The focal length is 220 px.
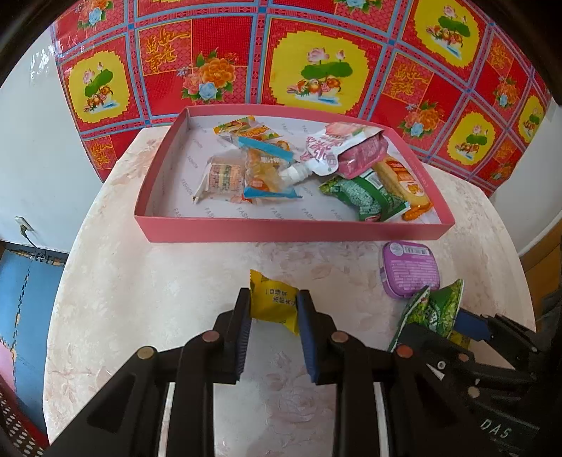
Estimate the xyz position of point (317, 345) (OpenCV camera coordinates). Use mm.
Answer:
(14, 45, 74)

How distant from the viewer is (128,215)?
0.15m

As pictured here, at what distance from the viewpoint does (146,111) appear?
8.53 inches

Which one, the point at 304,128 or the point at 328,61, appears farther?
the point at 304,128

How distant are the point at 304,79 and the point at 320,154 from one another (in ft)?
0.38

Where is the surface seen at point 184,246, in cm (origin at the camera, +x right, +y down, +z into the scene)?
(-7.0, 1.2, 14.6)

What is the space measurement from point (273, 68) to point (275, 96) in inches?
1.53

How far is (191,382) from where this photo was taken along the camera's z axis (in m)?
0.05

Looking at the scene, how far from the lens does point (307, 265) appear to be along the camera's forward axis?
15.3 centimetres

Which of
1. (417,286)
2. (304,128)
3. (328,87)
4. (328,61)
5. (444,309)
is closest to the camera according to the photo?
(444,309)

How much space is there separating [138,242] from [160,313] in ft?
0.20

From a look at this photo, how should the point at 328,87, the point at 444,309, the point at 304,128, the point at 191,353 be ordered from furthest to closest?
the point at 304,128
the point at 328,87
the point at 444,309
the point at 191,353

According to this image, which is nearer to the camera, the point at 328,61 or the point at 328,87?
the point at 328,61

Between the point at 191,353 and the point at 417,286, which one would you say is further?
the point at 417,286

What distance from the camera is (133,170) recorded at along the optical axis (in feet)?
0.59

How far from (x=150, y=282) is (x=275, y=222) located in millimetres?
94

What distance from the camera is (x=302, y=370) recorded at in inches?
4.33

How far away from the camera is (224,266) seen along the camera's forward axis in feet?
0.47

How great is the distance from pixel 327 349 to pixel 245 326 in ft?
0.13

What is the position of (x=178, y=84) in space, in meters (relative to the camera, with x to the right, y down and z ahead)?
(-0.120, -0.175, 0.197)

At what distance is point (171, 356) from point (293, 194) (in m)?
0.14

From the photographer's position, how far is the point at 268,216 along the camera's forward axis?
0.17 meters

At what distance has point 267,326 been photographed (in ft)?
0.41
